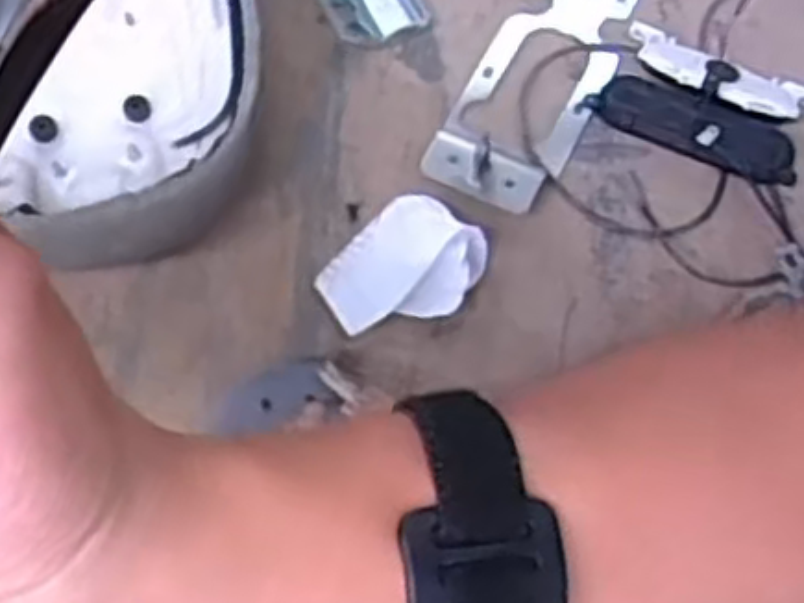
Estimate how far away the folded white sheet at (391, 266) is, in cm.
89.0
